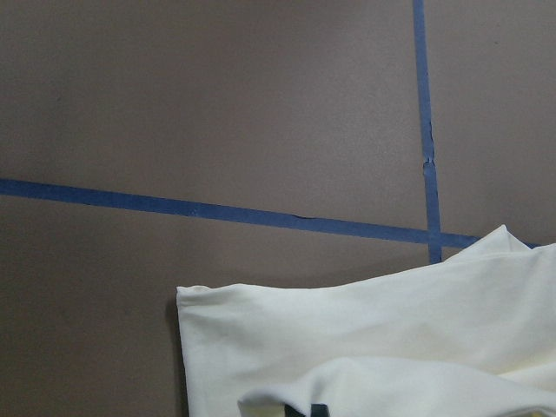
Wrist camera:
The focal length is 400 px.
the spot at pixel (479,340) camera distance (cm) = 25.6
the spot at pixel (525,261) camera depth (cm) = 27.7
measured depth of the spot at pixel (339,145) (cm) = 29.1
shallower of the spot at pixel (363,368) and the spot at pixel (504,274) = spot at pixel (363,368)
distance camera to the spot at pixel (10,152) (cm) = 24.9
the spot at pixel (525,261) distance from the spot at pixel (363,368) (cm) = 14.0
